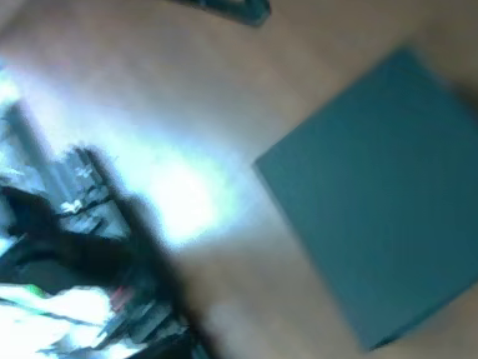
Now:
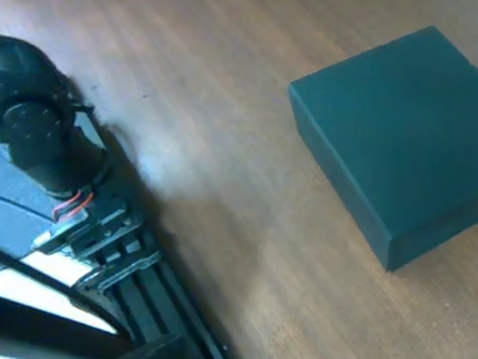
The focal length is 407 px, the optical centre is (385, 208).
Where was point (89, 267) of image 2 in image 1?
[139, 350]
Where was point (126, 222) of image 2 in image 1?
[160, 308]
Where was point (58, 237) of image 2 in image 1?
[106, 334]
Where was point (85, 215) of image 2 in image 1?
[126, 314]
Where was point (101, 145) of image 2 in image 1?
[126, 229]
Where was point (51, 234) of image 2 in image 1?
[108, 332]
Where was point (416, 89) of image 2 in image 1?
[384, 152]
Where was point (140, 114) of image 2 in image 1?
[153, 183]
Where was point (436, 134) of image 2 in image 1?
[407, 215]
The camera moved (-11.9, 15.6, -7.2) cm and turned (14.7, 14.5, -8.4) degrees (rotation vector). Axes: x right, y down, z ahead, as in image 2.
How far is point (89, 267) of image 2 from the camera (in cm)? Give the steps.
Same point in image 1: (139, 350)
Lens distortion: small
Corrected for the turn = (139, 350) rotated by (-14.7, -14.5, 8.4) degrees = (-125, 474)
Disparity in x = -125 − 89 = -214 px
Pixels from centre = -125 − 385 = -510 px
Depth = (focal length × move right − pixels from centre × move ahead) / disparity = (407 × (-11.9) − (-510) × (-7.2)) / (-214) = (-4843.3 − 3672) / (-214) = -8515.3 / (-214) = 39.8 cm
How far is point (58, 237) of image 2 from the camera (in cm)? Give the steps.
Same point in image 1: (106, 334)
Lens distortion: too large to triangulate
Depth by eye ≈ 38.1 cm
